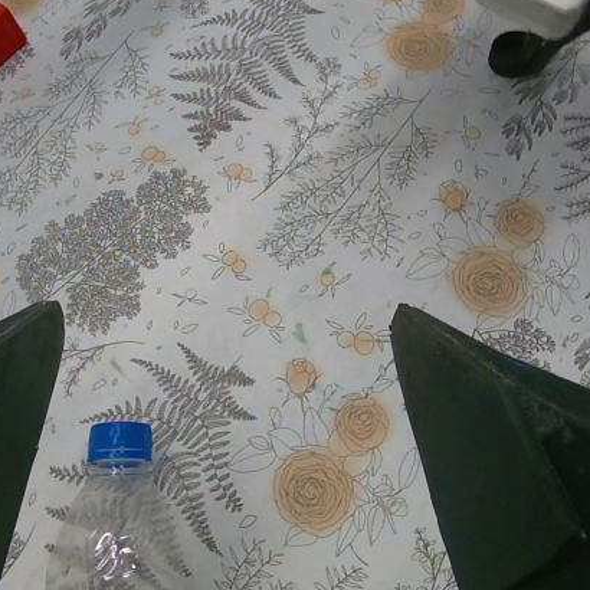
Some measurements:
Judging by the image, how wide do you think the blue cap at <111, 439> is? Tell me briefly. The blue cap at <111, 439>: about 1.6 cm.
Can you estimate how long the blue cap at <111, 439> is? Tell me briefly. Best guess, 2.9 cm.
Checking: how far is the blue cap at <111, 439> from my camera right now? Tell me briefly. I'd estimate 26.0 cm.
